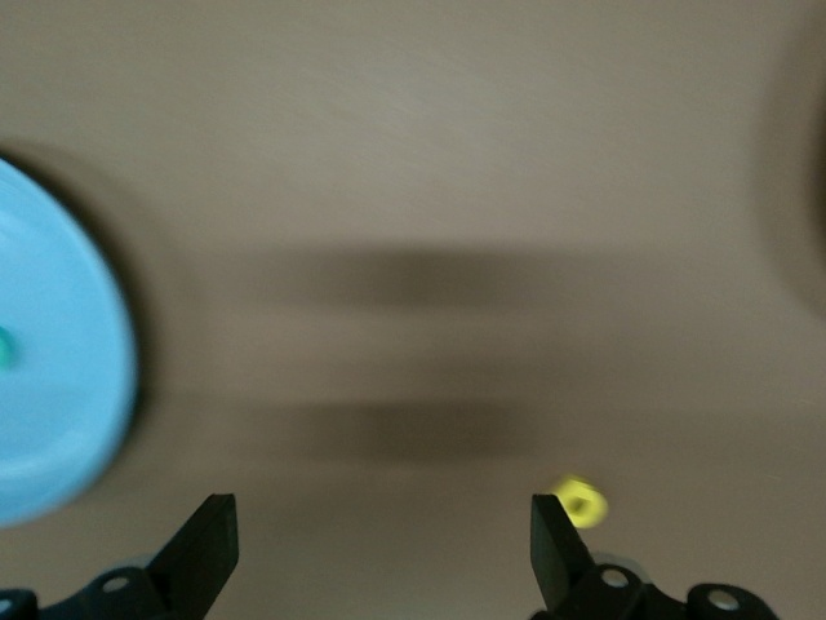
Relative to the hand, does the blue plate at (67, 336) fall on the left or right?
1) right
2) left
2) left
Seen from my wrist camera, is the blue plate above or below my line, and how far?
1) up: 0.044 m
2) down: 0.044 m
1) up: 0.044 m
How far should I advance the hand so its fingertips are level with the blue plate?
1) 0.060 m
2) 0.093 m
2) 0.093 m
